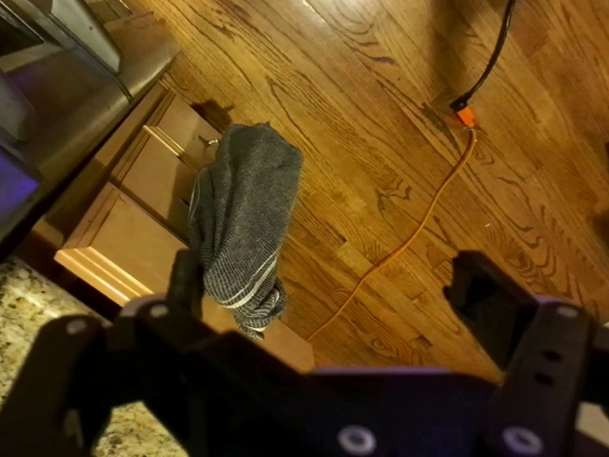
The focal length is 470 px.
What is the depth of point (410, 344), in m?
1.568
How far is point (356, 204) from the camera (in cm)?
131.8
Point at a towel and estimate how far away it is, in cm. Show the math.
Position in the image: (245, 216)
Endpoints: (189, 222), (285, 234)
Span in the image = √((285 − 189)² + (234 − 222)²) = 97 px
Real span ≈ 12.2 cm
Depth = focal length × real span ÷ span in the image = 470 × 12.2 ÷ 97 = 59.1 cm
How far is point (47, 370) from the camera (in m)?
0.093
